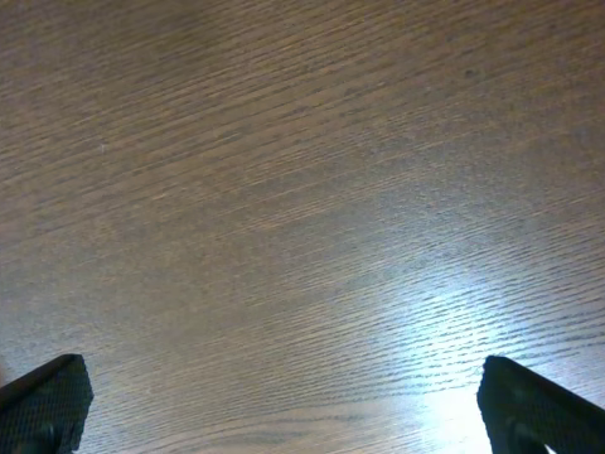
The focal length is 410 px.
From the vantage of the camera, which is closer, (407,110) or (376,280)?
(407,110)

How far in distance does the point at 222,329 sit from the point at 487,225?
15.4cm

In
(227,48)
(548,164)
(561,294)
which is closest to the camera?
(227,48)

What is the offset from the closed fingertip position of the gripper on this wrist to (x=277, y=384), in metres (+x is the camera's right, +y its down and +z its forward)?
(-0.009, 0.058, 0.146)

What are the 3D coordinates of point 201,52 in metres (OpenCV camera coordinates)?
(-0.047, -0.082, 0.188)

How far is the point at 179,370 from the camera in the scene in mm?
235

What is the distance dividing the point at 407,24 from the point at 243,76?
0.08 metres

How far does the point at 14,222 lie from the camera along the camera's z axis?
0.20 metres

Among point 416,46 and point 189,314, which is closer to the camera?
point 416,46

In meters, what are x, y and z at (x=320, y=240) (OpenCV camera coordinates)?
(0.009, 0.007, 0.217)

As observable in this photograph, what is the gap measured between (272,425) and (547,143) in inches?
8.62

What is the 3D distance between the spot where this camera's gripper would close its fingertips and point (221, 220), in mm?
128

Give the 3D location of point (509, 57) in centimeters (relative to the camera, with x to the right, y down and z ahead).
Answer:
(9.8, -8.0, 19.7)

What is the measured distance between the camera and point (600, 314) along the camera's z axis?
0.784 ft

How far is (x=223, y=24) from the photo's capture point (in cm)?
18.5

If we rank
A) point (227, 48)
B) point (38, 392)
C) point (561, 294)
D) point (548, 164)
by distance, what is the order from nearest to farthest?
point (38, 392) < point (227, 48) < point (548, 164) < point (561, 294)

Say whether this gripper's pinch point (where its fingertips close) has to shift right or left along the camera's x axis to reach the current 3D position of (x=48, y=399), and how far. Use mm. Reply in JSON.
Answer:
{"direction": "left", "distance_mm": 44}

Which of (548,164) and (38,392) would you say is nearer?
(38,392)

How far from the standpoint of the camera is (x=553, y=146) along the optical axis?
8.26 inches

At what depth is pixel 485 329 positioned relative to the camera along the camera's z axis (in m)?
0.24

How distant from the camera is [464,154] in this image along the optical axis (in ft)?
0.68

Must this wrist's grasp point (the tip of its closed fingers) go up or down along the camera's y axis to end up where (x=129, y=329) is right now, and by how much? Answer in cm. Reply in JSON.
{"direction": "down", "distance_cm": 2.4}

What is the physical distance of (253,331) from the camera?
23.0 centimetres

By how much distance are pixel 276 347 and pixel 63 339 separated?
0.12 metres

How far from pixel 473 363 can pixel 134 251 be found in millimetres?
203

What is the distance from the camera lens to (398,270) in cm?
22.4

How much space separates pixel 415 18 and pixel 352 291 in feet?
0.46
